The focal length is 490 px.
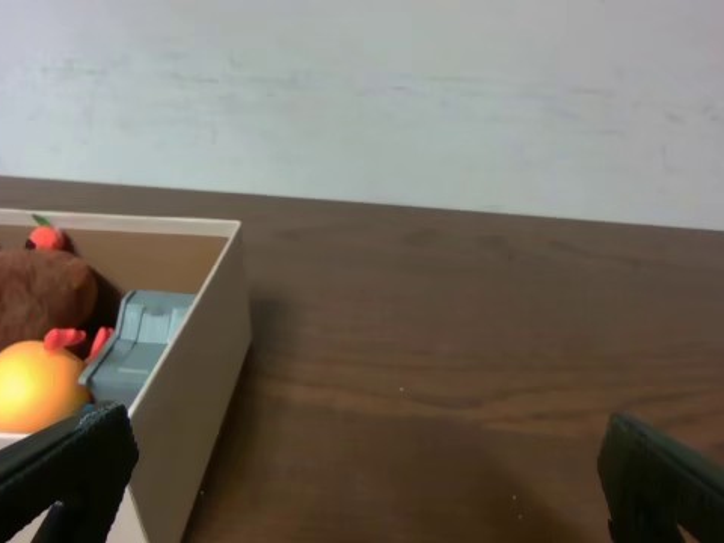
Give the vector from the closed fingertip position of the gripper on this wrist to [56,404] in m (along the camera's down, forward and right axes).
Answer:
(0.031, 0.142, -0.149)

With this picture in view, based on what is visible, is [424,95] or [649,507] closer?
[649,507]

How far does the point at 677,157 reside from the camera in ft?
1.792

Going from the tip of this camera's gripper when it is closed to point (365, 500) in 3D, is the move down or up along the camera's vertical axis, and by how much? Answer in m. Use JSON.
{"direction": "down", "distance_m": 0.092}

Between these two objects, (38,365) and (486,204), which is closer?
(38,365)

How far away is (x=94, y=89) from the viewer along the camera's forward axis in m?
0.568

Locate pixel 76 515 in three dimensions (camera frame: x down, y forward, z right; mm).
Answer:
(41, 82, -48)

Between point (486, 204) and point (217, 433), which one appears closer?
point (217, 433)

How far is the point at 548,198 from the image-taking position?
0.587 m

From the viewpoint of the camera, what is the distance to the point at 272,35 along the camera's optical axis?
0.517 meters

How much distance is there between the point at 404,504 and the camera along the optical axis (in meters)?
0.270

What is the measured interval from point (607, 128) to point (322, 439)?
0.458 m

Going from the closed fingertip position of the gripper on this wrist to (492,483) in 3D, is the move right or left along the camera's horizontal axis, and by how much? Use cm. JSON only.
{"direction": "right", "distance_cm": 7.6}

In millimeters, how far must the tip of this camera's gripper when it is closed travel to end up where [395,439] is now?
224

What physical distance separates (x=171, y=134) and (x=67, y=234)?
0.298 meters

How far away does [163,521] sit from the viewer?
0.220 metres

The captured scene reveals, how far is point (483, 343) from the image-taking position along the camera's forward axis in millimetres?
391

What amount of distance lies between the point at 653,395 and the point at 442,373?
0.150 meters

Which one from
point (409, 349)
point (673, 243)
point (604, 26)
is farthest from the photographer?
point (673, 243)

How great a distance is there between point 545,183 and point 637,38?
0.169 meters

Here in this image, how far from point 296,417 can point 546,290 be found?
10.61 inches

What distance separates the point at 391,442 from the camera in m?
0.304

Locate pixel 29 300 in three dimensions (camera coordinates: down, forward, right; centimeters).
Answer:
(1.7, 27.7, -19.0)

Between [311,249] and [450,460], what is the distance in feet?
0.909

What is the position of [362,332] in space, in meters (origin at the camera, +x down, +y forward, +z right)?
(0.049, 0.396, 0.001)

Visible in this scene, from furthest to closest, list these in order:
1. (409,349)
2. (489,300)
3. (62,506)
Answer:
(489,300) > (409,349) > (62,506)

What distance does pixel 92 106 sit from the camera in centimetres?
58.0
